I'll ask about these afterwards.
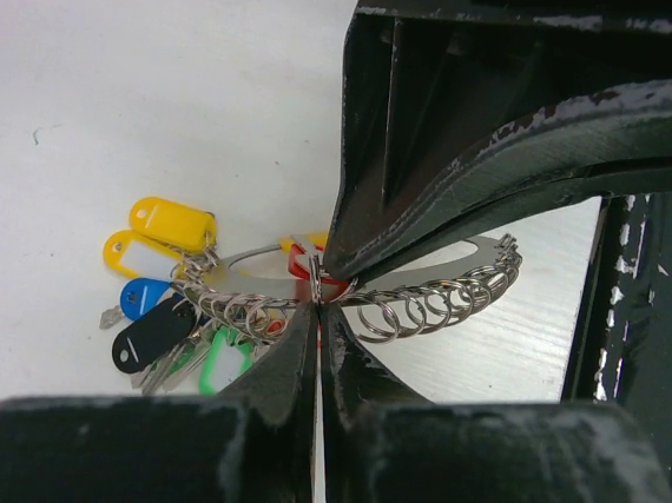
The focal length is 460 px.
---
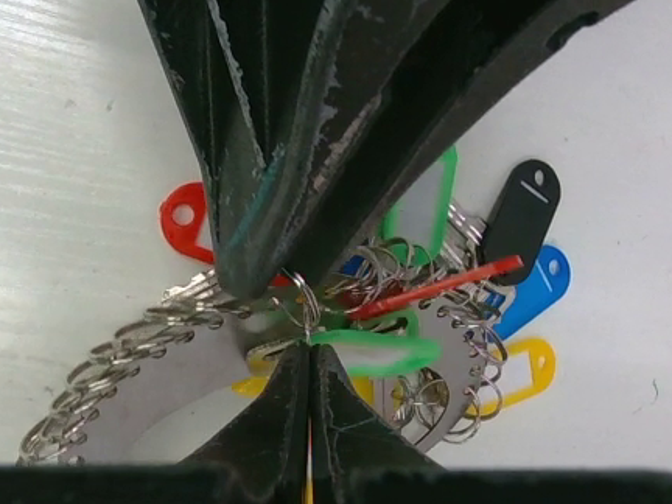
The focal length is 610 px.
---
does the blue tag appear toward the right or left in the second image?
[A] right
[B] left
A

